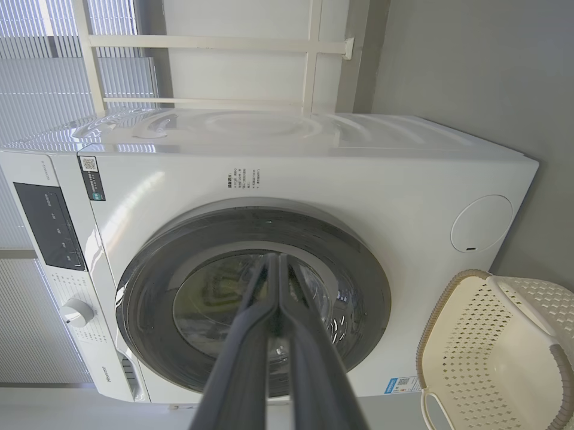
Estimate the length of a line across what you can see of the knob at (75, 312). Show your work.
True size ~ 5.1 cm
Edge pixels: (65, 303), (87, 323)
Size in pixels = sqrt((87 - 65)**2 + (323 - 303)**2) = 30 px
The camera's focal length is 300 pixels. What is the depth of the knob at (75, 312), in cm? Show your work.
Depth = focal length * true size / size in pixels = 300 * 5.1 / 30 = 51.0 cm
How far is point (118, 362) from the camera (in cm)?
58.1
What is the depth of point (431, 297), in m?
0.541
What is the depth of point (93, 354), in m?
0.574
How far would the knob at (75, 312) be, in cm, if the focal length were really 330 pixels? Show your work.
Depth = focal length * true size / size in pixels = 330 * 5.1 / 30 = 56.1 cm
